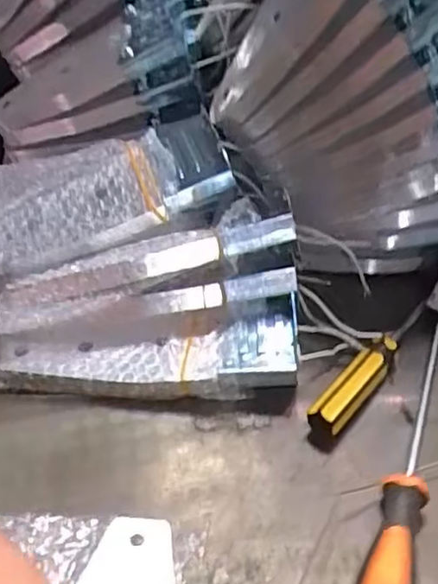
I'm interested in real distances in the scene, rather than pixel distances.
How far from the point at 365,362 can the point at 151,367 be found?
0.421 feet

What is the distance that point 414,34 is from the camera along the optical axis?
0.354 meters

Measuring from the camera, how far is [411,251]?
0.459m

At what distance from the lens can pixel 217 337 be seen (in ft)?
1.282

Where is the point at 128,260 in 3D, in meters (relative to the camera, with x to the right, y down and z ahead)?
(-0.051, -0.017, 0.384)

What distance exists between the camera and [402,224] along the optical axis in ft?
1.453

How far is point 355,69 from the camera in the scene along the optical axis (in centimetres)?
36.6

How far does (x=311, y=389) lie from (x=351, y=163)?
142 mm

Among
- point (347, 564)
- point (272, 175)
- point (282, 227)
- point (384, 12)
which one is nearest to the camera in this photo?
point (347, 564)

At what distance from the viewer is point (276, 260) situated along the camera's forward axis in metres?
0.392

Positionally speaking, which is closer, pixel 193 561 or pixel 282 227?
pixel 193 561

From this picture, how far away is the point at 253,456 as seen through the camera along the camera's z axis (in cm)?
36.5

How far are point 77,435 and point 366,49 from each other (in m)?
0.262

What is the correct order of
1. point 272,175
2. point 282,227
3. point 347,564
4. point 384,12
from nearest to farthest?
point 347,564 → point 384,12 → point 282,227 → point 272,175

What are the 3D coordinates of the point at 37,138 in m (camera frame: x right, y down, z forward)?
(-0.130, -0.109, 0.498)

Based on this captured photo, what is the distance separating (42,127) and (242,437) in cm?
26.8

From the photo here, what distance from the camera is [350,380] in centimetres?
38.1

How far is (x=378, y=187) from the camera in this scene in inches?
16.50

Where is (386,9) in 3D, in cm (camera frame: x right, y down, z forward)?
(8.5, -14.2, 34.5)

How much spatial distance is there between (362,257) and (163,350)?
164 millimetres

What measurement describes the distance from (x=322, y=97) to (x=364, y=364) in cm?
15.6

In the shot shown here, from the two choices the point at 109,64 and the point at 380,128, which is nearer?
the point at 380,128

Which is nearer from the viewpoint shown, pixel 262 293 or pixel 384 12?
pixel 384 12
